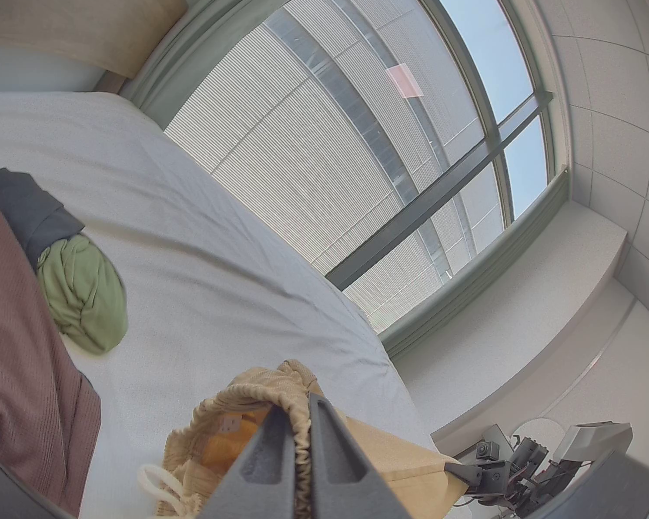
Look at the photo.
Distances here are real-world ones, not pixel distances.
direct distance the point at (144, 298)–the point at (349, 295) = 146.7 centimetres
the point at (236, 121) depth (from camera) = 95.9 centimetres
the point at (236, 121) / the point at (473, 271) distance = 201.1 centimetres
